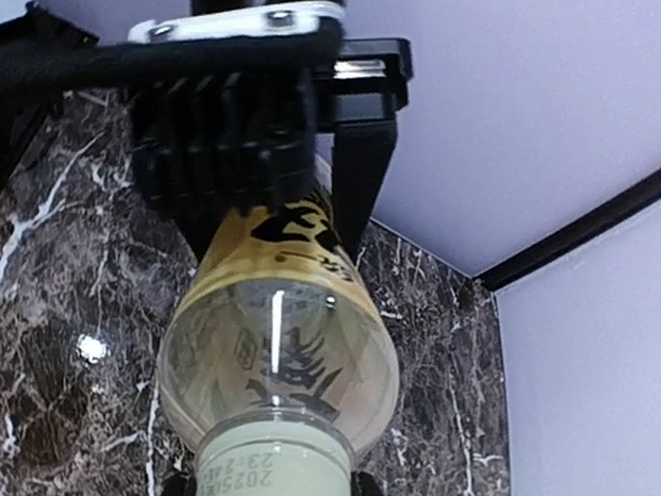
[request] Who's farther from the camera here, point x=554, y=67 or point x=380, y=45?
[reply] Point x=554, y=67
[request] Which has the larger depth value, point x=490, y=258 or point x=102, y=390?
[reply] Point x=490, y=258
[request] Out of point x=451, y=50 and point x=581, y=213, which is closer in?
[reply] Point x=451, y=50
